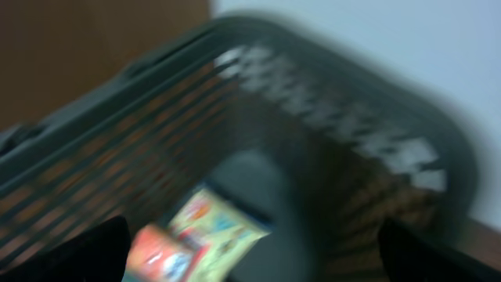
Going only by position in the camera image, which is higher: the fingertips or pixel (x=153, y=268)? the fingertips
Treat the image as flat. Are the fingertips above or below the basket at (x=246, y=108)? below
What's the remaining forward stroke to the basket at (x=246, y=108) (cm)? 28.4 centimeters
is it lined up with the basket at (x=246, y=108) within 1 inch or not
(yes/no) no
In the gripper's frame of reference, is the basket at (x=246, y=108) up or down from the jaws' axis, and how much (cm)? 4.8 centimeters down
